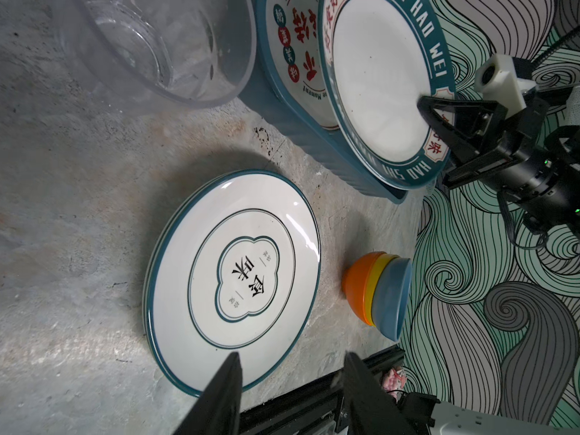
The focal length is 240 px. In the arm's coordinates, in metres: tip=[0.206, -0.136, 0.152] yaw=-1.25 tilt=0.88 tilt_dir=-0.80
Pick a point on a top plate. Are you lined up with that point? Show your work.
Top plate: at (385, 58)
Where the gripper would land if it went straight down: (164, 286)
Error right in the picture ≈ 0.194 m
Error up in the picture ≈ 0.186 m
Picture right, in the arm's axes = (cos(yaw), sin(yaw)) = (cos(-1.25), sin(-1.25)) = (0.315, -0.949)
Picture up, in the arm's axes = (-sin(yaw), cos(yaw)) = (0.949, 0.315)
Move = error right × picture right + error up × picture up = 0.194 × (0.315, -0.949) + 0.186 × (0.949, 0.315) = (0.238, -0.126) m
Target = tip + move = (0.206, -0.136) + (0.238, -0.126) = (0.444, -0.262) m
Distance to move = √(0.238² + (-0.126)²) = 0.269 m
Lined up (within 0.02 m)? 0.269 ≥ 0.02, so no
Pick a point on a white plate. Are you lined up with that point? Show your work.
White plate: at (231, 287)
Where the gripper would land if it went straight down: (164, 286)
Error right in the picture ≈ 0.066 m
Error up in the picture ≈ -0.023 m
Picture right, in the arm's axes = (cos(yaw), sin(yaw)) = (cos(-1.25), sin(-1.25)) = (0.315, -0.949)
Picture up, in the arm's axes = (-sin(yaw), cos(yaw)) = (0.949, 0.315)
Move = error right × picture right + error up × picture up = 0.066 × (0.315, -0.949) + (-0.023) × (0.949, 0.315) = (-0.001, -0.070) m
Target = tip + move = (0.206, -0.136) + (-0.001, -0.070) = (0.205, -0.206) m
Distance to move = √((-0.001)² + (-0.070)²) = 0.070 m
Lined up (within 0.02 m)? 0.070 ≥ 0.02, so no
